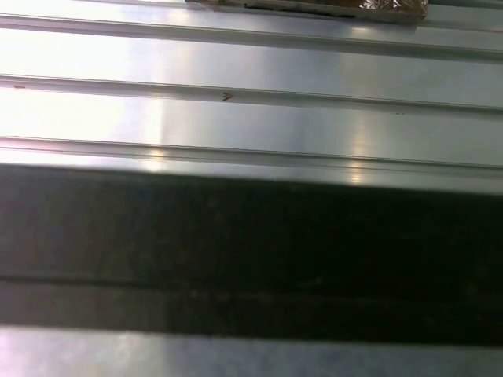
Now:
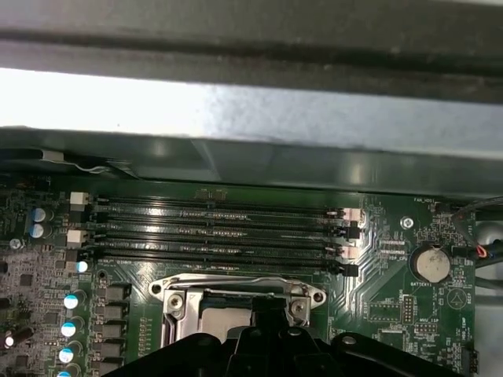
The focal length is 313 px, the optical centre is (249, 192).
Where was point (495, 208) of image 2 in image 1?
out of view
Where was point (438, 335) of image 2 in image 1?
out of view
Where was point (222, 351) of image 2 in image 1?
on the gripper
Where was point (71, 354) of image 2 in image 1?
out of view
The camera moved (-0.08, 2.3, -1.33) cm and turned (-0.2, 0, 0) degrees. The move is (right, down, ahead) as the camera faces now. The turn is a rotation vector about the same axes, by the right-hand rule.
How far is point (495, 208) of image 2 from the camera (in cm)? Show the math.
Match in image 1: out of view, so can't triangulate
Estimated depth ≈ 20.2 cm
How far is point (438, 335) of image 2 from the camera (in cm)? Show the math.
Match in image 1: out of view, so can't triangulate
Estimated depth ≈ 18.4 cm
